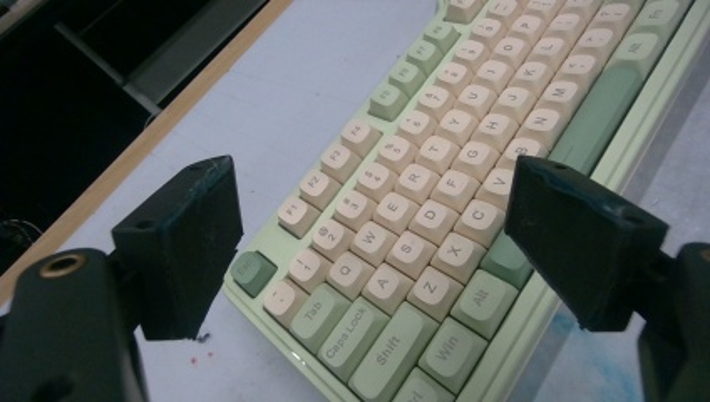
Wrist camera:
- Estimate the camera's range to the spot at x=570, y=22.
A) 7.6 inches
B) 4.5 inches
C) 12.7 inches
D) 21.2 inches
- A
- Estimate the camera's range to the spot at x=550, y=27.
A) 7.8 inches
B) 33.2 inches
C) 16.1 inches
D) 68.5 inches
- A
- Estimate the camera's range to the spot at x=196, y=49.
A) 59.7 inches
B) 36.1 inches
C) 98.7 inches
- A
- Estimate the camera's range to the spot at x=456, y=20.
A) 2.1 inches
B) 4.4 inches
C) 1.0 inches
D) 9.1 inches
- D
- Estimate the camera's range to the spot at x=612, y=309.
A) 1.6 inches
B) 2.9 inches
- B
